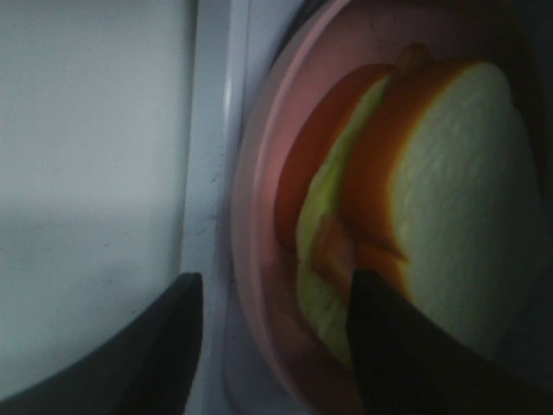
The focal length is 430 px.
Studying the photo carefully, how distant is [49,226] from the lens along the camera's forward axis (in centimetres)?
17.8

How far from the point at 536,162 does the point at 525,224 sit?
0.111 feet

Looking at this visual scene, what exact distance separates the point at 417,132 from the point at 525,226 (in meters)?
0.106

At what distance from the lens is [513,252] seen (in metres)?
0.225

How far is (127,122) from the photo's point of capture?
0.194 m

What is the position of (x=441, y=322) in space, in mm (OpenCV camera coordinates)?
(71, 56, 188)

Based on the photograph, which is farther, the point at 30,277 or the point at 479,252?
the point at 479,252

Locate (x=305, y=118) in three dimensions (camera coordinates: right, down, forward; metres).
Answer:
(0.013, -0.032, 0.190)

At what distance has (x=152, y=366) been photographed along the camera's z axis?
2.93 inches

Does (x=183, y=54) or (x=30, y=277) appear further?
(x=183, y=54)

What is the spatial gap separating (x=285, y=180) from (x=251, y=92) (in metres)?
0.039

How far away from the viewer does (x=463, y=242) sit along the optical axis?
195 mm

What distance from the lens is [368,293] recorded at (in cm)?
10.3

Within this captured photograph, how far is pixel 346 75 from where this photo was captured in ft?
0.669

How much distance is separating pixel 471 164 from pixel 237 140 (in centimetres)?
10.5

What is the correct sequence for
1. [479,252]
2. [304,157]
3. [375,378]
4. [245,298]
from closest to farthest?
[375,378] → [245,298] → [304,157] → [479,252]

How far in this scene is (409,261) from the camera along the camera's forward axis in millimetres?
171

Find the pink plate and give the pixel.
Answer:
(259, 258)
